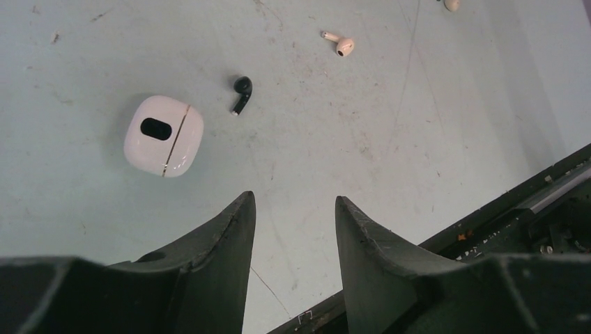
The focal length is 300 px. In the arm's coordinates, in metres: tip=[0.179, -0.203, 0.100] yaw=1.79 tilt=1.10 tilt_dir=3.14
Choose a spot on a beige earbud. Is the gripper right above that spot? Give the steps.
Beige earbud: at (346, 44)
Spot straight below the gripper: (245, 208)
Error right in the image ≈ 0.086 m
Error up in the image ≈ 0.153 m
Image right, in the arm's axes = (cos(yaw), sin(yaw)) = (cos(1.79), sin(1.79)) = (-0.217, 0.976)
Image up, in the arm's axes = (-sin(yaw), cos(yaw)) = (-0.976, -0.217)
Move = error right × image right + error up × image up = 0.086 × (-0.217, 0.976) + 0.153 × (-0.976, -0.217) = (-0.168, 0.051) m
Target = tip + move = (0.179, -0.203) + (-0.168, 0.051) = (0.011, -0.152) m
Length of the move = √((-0.168)² + 0.051²) = 0.176 m
Lined up (within 0.02 m)? 0.176 ≥ 0.02, so no
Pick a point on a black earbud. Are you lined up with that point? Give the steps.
Black earbud: at (242, 85)
Spot straight below the gripper: (245, 208)
Error right in the image ≈ -0.009 m
Error up in the image ≈ 0.095 m
Image right, in the arm's axes = (cos(yaw), sin(yaw)) = (cos(1.79), sin(1.79)) = (-0.217, 0.976)
Image up, in the arm's axes = (-sin(yaw), cos(yaw)) = (-0.976, -0.217)
Move = error right × image right + error up × image up = -0.009 × (-0.217, 0.976) + 0.095 × (-0.976, -0.217) = (-0.091, -0.029) m
Target = tip + move = (0.179, -0.203) + (-0.091, -0.029) = (0.088, -0.232) m
Length of the move = √((-0.091)² + (-0.029)²) = 0.096 m
Lined up (within 0.02 m)? 0.096 ≥ 0.02, so no
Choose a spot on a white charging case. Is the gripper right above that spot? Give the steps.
White charging case: at (165, 131)
Spot straight below the gripper: (245, 208)
Error right in the image ≈ -0.061 m
Error up in the image ≈ 0.048 m
Image right, in the arm's axes = (cos(yaw), sin(yaw)) = (cos(1.79), sin(1.79)) = (-0.217, 0.976)
Image up, in the arm's axes = (-sin(yaw), cos(yaw)) = (-0.976, -0.217)
Move = error right × image right + error up × image up = -0.061 × (-0.217, 0.976) + 0.048 × (-0.976, -0.217) = (-0.034, -0.070) m
Target = tip + move = (0.179, -0.203) + (-0.034, -0.070) = (0.145, -0.273) m
Length of the move = √((-0.034)² + (-0.070)²) = 0.078 m
Lined up (within 0.02 m)? 0.078 ≥ 0.02, so no
